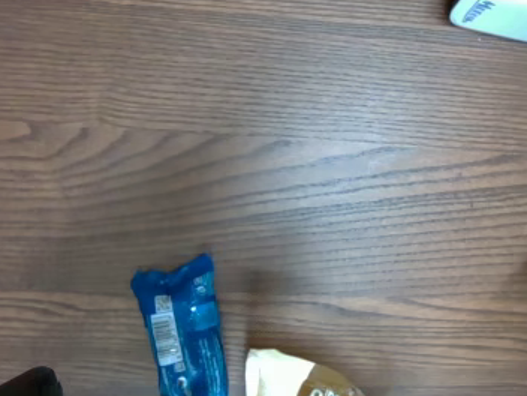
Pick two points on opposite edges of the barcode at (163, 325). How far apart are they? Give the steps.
Actual size: about 4.9 cm
Edge pixels: (158, 296), (171, 363)
Apparent size = sqrt((171 - 158)^2 + (363 - 296)^2) = 68 px
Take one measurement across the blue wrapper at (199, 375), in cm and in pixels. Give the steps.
Actual size: about 4.7 cm
Edge pixels: (159, 381), (226, 372)
Apparent size = sqrt((226 - 159)^2 + (381 - 372)^2) = 68 px
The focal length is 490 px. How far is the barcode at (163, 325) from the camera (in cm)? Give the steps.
Depth = focal length * actual size / apparent size = 490 * 4.9 / 68 = 35.3 cm
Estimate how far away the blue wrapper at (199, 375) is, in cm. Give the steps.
Depth = focal length * actual size / apparent size = 490 * 4.7 / 68 = 33.9 cm
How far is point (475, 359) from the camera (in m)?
0.41
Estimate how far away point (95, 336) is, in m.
0.36
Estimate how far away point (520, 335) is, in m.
0.41
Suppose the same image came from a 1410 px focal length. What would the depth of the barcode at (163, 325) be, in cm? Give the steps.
Depth = focal length * actual size / apparent size = 1410 * 4.9 / 68 = 101.6 cm
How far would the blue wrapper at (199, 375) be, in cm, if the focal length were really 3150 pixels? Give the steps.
Depth = focal length * actual size / apparent size = 3150 * 4.7 / 68 = 217.7 cm
